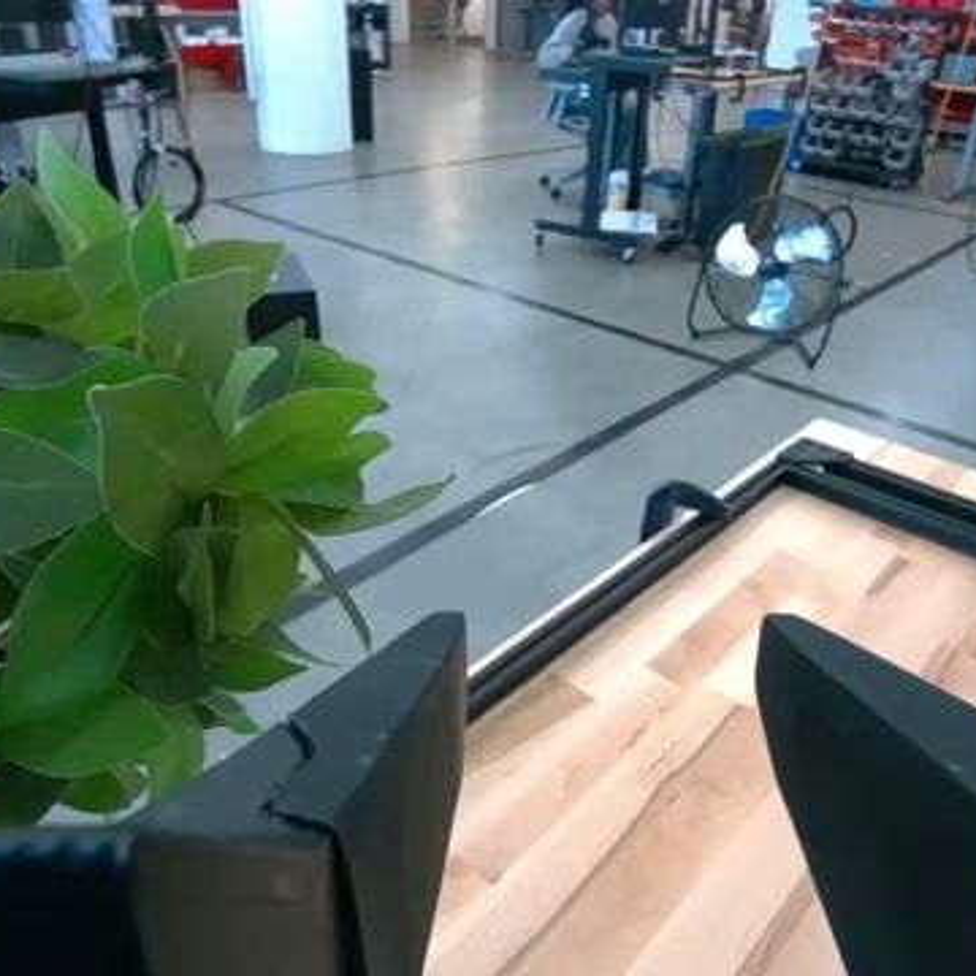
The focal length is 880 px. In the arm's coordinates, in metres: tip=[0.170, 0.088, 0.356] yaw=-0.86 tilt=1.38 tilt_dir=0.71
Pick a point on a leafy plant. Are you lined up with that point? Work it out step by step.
Leafy plant: pixel (6, 478)
Where the gripper would land, going straight down: below the image
Offset right in the image ≈ -0.095 m
Offset up in the image ≈ 0.038 m
Image right, in the arm's axes = (cos(yaw), sin(yaw)) = (cos(-0.86), sin(-0.86)) = (0.652, -0.758)
Image up, in the arm's axes = (-sin(yaw), cos(yaw)) = (0.758, 0.652)
Move = offset right × image right + offset up × image up = -0.095 × (0.652, -0.758) + 0.038 × (0.758, 0.652) = (-0.033, 0.097) m
Target = tip + move = (0.170, 0.088) + (-0.033, 0.097) = (0.137, 0.185) m
Length of the move = √((-0.033)² + 0.097²) = 0.102 m
Lined up (within 0.02 m)? 0.102 ≥ 0.02, so no
